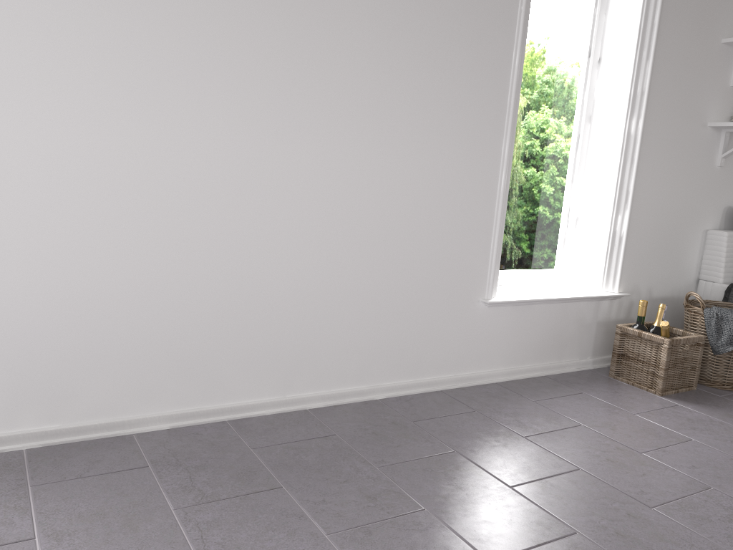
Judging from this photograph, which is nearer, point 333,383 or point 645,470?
point 645,470

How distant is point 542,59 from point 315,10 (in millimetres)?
1340

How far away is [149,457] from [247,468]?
29cm

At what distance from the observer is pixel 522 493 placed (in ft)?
6.00

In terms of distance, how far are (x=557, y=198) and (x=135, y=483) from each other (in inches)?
93.0

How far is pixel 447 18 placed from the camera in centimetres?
234

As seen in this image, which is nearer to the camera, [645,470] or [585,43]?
[645,470]

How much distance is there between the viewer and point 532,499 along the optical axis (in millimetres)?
1797

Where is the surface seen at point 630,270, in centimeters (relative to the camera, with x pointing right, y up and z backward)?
(131, 2, -316)

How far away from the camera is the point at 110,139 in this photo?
1827 mm

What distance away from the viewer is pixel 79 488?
65.3 inches

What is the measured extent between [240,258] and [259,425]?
1.86 feet

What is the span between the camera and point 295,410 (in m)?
2.29

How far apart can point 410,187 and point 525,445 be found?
1.01 meters

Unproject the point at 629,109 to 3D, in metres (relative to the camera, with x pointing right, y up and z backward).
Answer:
(1.23, 0.77, -2.98)

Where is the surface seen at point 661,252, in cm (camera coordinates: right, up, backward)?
(151, 12, -326)

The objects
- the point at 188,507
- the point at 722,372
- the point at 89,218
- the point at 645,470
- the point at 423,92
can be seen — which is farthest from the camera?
the point at 722,372

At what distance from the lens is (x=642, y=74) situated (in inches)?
116

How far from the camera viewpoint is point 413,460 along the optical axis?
198cm

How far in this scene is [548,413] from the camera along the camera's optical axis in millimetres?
2471

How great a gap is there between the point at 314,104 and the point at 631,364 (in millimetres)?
1883

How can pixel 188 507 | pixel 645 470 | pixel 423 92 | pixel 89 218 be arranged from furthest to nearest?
pixel 423 92
pixel 645 470
pixel 89 218
pixel 188 507

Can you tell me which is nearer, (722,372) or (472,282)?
(472,282)
